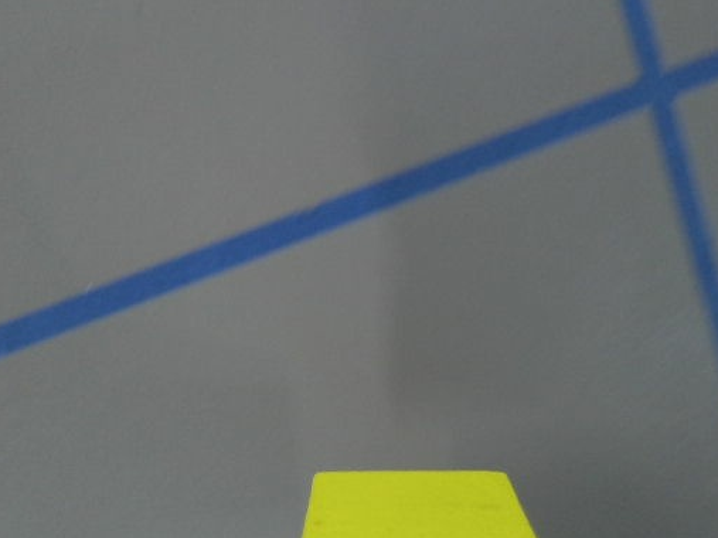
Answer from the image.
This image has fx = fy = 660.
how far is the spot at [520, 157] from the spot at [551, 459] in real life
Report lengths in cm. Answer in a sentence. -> The straight-line distance between the spot at [551, 459] and the spot at [520, 157] is 11.5 centimeters.
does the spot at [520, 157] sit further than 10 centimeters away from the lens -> yep
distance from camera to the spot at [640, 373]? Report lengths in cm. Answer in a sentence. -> In camera coordinates, the spot at [640, 373] has a depth of 25.1 centimeters.
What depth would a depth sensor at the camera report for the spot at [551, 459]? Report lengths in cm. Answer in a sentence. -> The estimated depth of the spot at [551, 459] from the camera is 24.9 centimeters.
